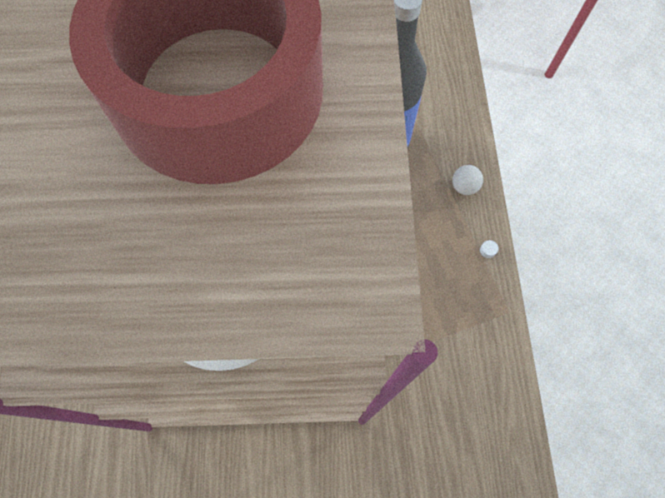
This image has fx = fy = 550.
Distance of the cap at (488, 249) from the lens?
Options: 78.6 cm | 119.1 cm
Answer: 78.6 cm
How much distance separates the camera from the ball at (467, 180)?
Options: 116.9 cm | 36.4 cm | 79.3 cm | 53.7 cm
Answer: 79.3 cm
How far into the scene is the spot at pixel (275, 421), counting from the camera?
Options: 42.7 cm | 71.1 cm | 118.4 cm | 25.6 cm
Answer: 71.1 cm
